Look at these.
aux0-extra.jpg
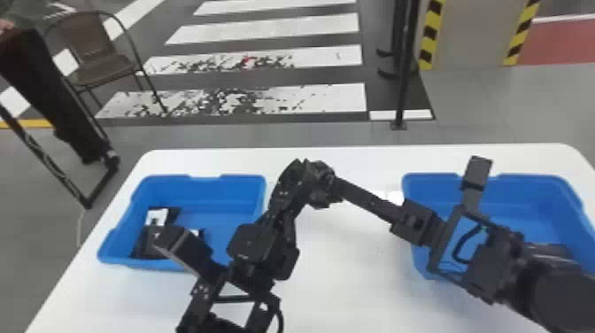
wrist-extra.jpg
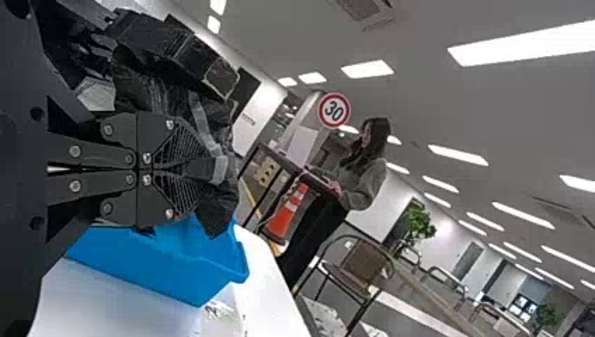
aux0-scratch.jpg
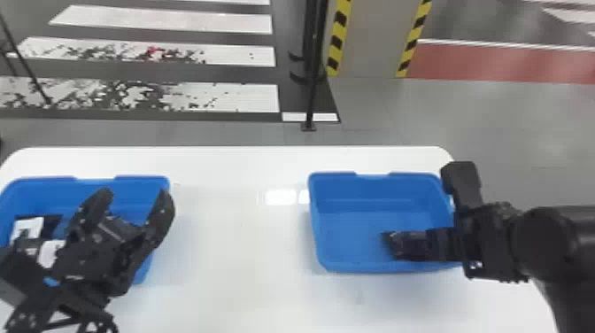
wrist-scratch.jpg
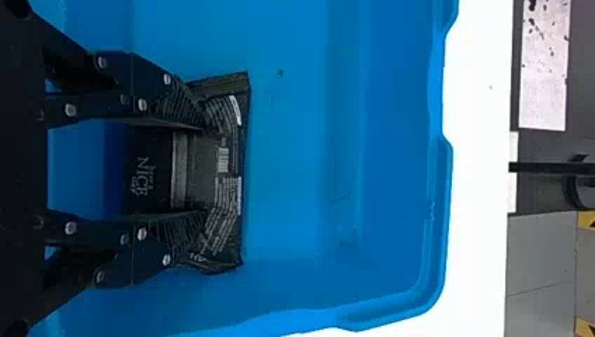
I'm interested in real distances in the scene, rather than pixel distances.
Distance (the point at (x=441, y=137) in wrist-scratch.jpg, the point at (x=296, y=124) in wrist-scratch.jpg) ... 0.11 m
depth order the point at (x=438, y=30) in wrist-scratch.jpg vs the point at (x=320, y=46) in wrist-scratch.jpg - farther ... The point at (x=320, y=46) in wrist-scratch.jpg
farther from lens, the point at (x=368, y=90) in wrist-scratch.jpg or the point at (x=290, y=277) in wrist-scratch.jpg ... The point at (x=368, y=90) in wrist-scratch.jpg
